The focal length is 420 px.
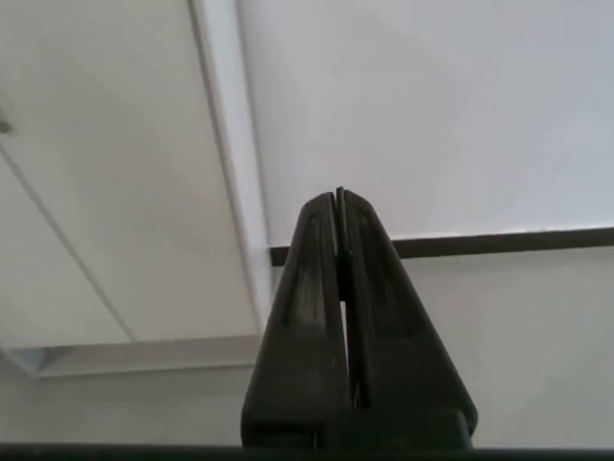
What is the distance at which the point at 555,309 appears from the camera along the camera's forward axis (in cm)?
107.4

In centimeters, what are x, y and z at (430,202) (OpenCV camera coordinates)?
(35.1, -7.9, 120.2)

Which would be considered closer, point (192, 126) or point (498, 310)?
point (192, 126)

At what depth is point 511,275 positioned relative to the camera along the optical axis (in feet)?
3.685

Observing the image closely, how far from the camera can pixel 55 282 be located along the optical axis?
828 millimetres

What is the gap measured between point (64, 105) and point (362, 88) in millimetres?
583

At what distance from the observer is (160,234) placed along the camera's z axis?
721 millimetres

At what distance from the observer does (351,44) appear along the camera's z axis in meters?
0.810

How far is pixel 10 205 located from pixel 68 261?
0.162 m

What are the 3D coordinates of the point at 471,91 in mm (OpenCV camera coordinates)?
(356, -302, 909)

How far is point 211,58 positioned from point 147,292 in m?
0.555

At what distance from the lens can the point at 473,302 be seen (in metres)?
1.076

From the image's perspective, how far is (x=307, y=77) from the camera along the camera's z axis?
859 mm

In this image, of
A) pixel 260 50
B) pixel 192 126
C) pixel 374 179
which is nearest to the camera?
pixel 192 126

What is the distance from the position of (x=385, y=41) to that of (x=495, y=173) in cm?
51.4

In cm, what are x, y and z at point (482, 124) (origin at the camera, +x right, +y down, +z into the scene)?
(41.3, -24.9, 98.6)

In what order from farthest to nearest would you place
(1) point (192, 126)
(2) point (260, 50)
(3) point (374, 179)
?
(3) point (374, 179) → (2) point (260, 50) → (1) point (192, 126)

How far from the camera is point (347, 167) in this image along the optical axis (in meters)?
1.071

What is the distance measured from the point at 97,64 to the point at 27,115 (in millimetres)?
130

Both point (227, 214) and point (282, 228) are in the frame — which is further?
point (282, 228)

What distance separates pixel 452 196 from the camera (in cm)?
118.6

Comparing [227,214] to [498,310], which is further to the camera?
[498,310]

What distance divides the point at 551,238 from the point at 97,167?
1.204m
